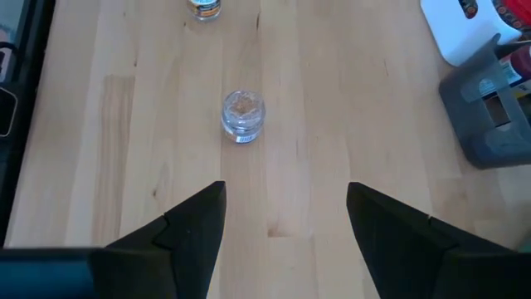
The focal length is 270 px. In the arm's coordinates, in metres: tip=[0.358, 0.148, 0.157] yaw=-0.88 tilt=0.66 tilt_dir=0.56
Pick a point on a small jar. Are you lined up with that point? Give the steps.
Small jar: at (244, 107)
Spot straight below the gripper: (256, 215)
Offset right in the picture ≈ -0.017 m
Offset up in the picture ≈ 0.091 m
Picture right, in the arm's axes = (cos(yaw), sin(yaw)) = (cos(-0.88), sin(-0.88)) = (0.637, -0.771)
Picture up, in the arm's axes = (-sin(yaw), cos(yaw)) = (0.771, 0.637)
Move = offset right · picture right + offset up · picture up = -0.017 · (0.637, -0.771) + 0.091 · (0.771, 0.637) = (0.059, 0.071) m
Target = tip + move = (0.358, 0.148) + (0.059, 0.071) = (0.417, 0.219) m
Length of the move = √(0.059² + 0.071²) = 0.092 m
Lined up (within 0.02 m)? 0.092 ≥ 0.02, so no
